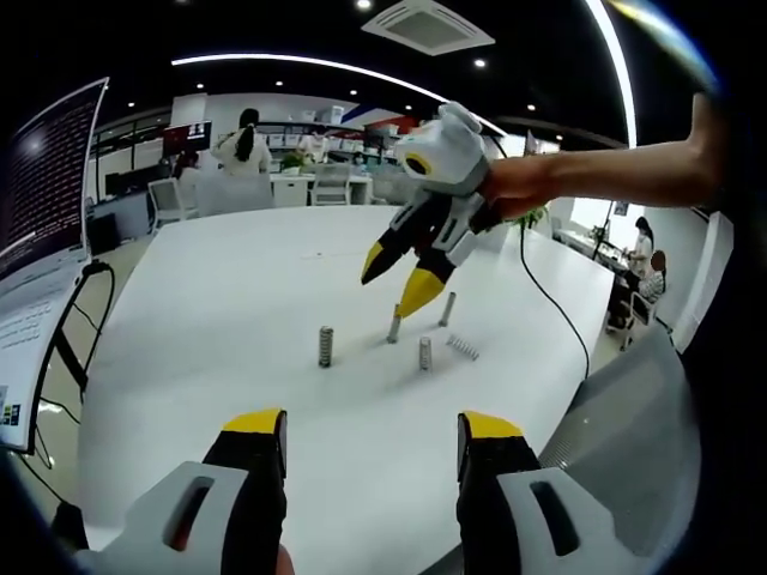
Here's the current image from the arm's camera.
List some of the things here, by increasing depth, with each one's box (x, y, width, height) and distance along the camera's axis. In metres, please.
- metal spring: [319, 326, 14, 42], 0.271 m
- metal spring: [419, 337, 12, 34], 0.356 m
- metal spring: [447, 334, 32, 27], 0.366 m
- white office chair: [372, 169, 23, 35], 2.523 m
- white office chair: [310, 164, 41, 42], 2.894 m
- green potted plant: [280, 152, 23, 23], 3.064 m

